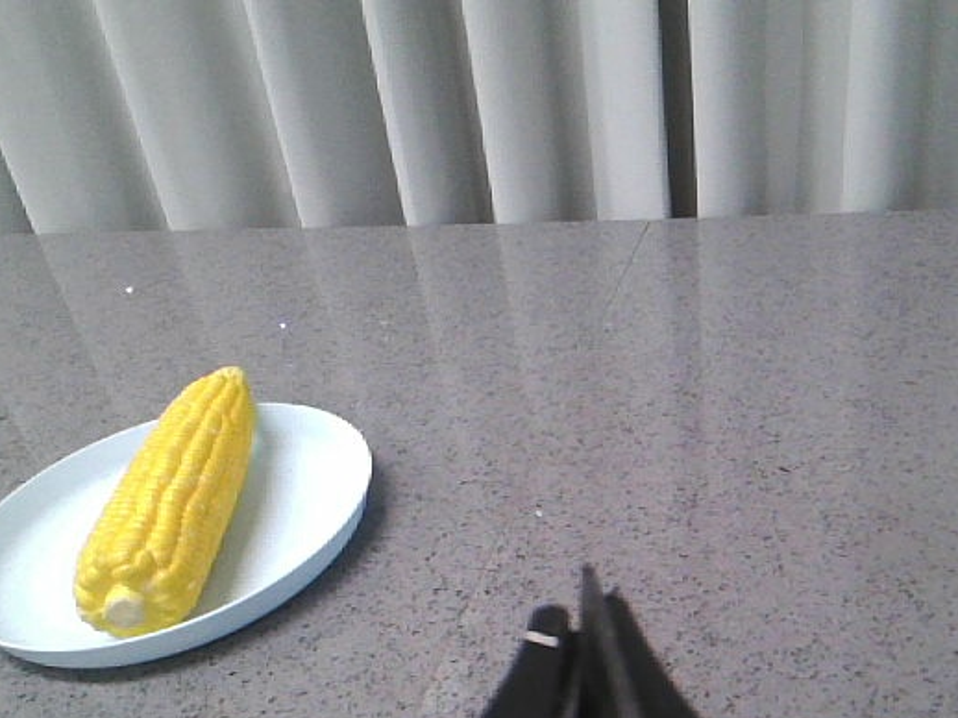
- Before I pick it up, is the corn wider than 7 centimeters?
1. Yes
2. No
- 2
